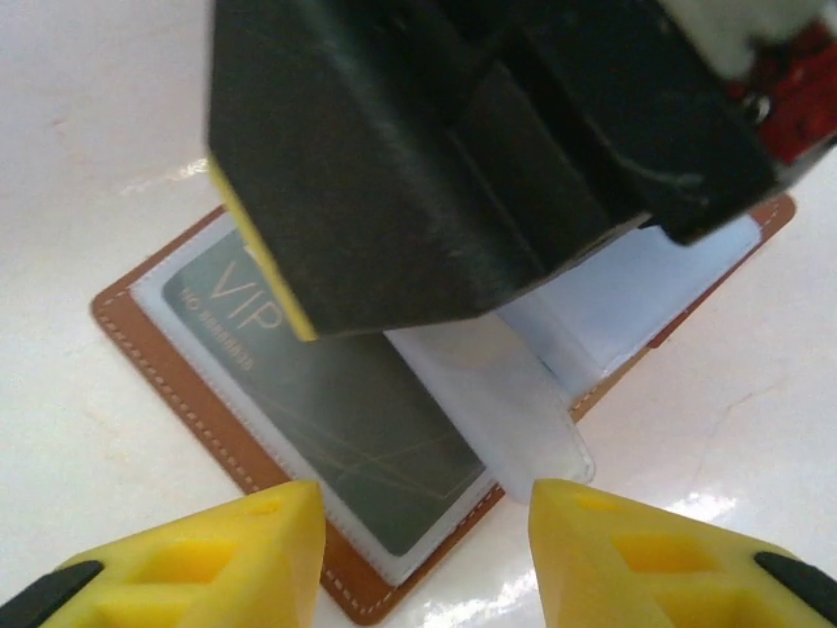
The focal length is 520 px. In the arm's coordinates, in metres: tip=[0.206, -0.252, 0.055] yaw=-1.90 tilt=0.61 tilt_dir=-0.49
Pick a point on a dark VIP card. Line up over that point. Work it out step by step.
Dark VIP card: pixel (347, 425)
Where the gripper would land: (412, 475)
Offset right in the image ≈ -0.016 m
Offset up in the image ≈ 0.013 m
Image right, in the arm's axes = (cos(yaw), sin(yaw)) = (cos(-1.90), sin(-1.90)) = (-0.323, -0.946)
Image up, in the arm's axes = (-sin(yaw), cos(yaw)) = (0.946, -0.323)
Move = offset right * image right + offset up * image up = -0.016 * (-0.323, -0.946) + 0.013 * (0.946, -0.323) = (0.017, 0.011) m
New position = tip + move = (0.206, -0.252) + (0.017, 0.011) = (0.223, -0.241) m
Distance to move = sqrt(0.017^2 + 0.011^2) = 0.02025 m
Already lined up (within 0.02 m)? 0.02025 >= 0.02, so no
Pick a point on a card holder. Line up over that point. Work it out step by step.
Card holder: pixel (137, 343)
Where the gripper would land: (412, 475)
Offset right in the image ≈ -0.070 m
Offset up in the image ≈ 0.034 m
Image right, in the arm's axes = (cos(yaw), sin(yaw)) = (cos(-1.90), sin(-1.90)) = (-0.323, -0.946)
Image up, in the arm's axes = (-sin(yaw), cos(yaw)) = (0.946, -0.323)
Move = offset right * image right + offset up * image up = -0.070 * (-0.323, -0.946) + 0.034 * (0.946, -0.323) = (0.055, 0.055) m
New position = tip + move = (0.206, -0.252) + (0.055, 0.055) = (0.261, -0.197) m
Distance to move = sqrt(0.055^2 + 0.055^2) = 0.078 m
Already lined up (within 0.02 m)? 0.078 >= 0.02, so no
